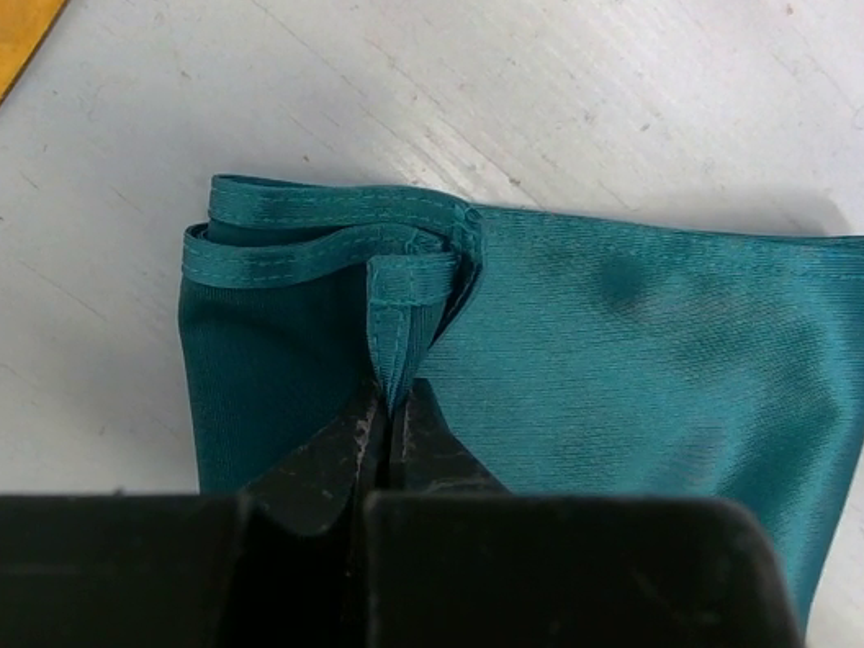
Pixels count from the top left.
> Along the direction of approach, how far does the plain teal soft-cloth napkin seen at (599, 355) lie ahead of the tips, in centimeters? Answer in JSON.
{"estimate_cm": 1.5}
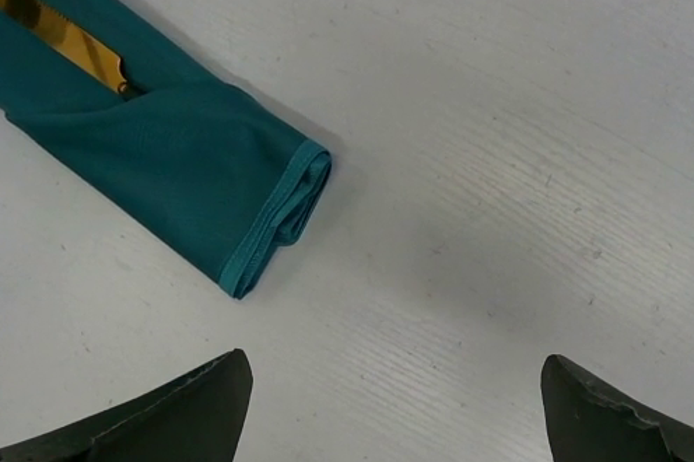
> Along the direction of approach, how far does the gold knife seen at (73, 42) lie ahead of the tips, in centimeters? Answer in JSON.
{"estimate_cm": 19.0}
